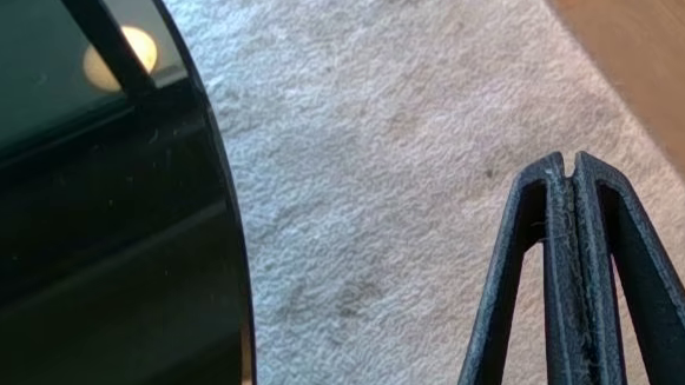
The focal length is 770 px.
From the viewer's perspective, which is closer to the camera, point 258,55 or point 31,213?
point 31,213

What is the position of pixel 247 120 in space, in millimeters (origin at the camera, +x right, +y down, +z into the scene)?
(-100, -78, 902)

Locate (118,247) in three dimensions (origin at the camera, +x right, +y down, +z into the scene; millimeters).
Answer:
(-91, 24, 350)

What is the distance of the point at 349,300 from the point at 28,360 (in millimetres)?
476

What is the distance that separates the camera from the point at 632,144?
0.83 metres

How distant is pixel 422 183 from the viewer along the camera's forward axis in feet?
2.75

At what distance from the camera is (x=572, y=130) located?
2.769 ft

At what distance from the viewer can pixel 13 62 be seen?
40.0 cm

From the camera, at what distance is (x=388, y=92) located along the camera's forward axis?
0.90 m

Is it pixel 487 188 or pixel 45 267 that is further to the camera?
pixel 487 188

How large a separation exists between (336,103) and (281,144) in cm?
7.8

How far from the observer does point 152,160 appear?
1.207 ft

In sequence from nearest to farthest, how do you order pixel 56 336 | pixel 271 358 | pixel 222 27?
pixel 56 336
pixel 271 358
pixel 222 27

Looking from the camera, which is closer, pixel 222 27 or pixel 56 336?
pixel 56 336

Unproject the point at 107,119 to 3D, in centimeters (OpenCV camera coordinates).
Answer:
(-10.3, -3.2, 38.1)

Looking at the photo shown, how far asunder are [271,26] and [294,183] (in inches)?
8.37

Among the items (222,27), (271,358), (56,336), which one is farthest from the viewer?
(222,27)

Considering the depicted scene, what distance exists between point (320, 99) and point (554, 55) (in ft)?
0.91

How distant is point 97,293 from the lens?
342mm

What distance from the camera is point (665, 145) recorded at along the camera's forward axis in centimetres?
82.6

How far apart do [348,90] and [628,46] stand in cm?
33.8

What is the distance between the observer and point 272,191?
85.6 centimetres

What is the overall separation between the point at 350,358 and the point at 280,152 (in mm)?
245
